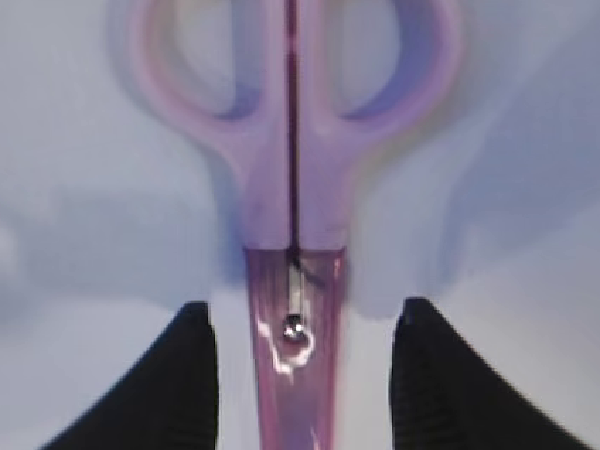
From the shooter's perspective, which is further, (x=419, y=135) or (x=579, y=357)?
(x=579, y=357)

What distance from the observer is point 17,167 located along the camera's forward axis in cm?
12.7

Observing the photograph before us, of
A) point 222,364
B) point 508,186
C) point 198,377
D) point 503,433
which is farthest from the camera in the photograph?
point 222,364

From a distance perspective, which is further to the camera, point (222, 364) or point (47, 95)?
point (222, 364)

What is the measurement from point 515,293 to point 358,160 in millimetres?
42

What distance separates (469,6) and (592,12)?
0.063 ft

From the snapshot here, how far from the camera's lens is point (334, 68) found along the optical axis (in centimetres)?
11.4

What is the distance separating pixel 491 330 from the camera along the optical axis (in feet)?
0.452

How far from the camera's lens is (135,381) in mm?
92

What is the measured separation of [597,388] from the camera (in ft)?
0.469

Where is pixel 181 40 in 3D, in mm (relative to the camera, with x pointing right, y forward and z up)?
(-20, 114, 31)

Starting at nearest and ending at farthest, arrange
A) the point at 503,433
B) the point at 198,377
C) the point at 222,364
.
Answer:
the point at 503,433
the point at 198,377
the point at 222,364

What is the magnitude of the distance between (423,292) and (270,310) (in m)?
0.029

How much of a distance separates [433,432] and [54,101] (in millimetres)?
82

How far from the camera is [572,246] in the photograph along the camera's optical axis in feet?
0.421

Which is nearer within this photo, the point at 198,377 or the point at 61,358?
the point at 198,377

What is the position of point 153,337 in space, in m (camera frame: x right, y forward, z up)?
(-0.030, 0.143, -0.023)

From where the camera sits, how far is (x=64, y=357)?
0.480ft

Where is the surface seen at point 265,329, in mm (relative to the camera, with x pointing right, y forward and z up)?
(-7, 134, -20)

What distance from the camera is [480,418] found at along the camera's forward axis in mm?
82

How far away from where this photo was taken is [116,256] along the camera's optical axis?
134mm

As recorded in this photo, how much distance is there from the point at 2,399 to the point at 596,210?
12.6 centimetres
